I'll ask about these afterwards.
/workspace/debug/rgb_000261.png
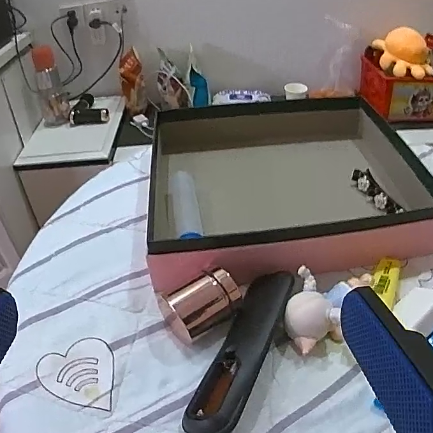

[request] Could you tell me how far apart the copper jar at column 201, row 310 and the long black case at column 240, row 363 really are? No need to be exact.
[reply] 5 cm
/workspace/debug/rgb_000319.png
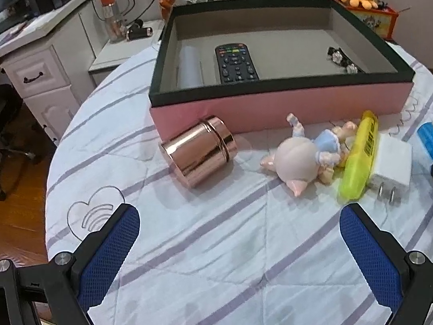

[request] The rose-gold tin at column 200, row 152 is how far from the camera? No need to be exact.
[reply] 19 cm
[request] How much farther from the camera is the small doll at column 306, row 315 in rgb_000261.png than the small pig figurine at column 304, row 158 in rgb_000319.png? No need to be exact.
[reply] 8 cm
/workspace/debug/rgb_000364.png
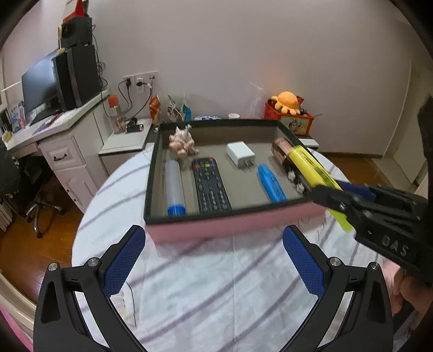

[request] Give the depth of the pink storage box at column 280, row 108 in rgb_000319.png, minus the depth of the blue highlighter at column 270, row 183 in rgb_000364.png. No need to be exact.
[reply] -4 cm
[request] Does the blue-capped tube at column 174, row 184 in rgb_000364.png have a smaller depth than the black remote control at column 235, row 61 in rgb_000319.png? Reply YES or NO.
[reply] YES
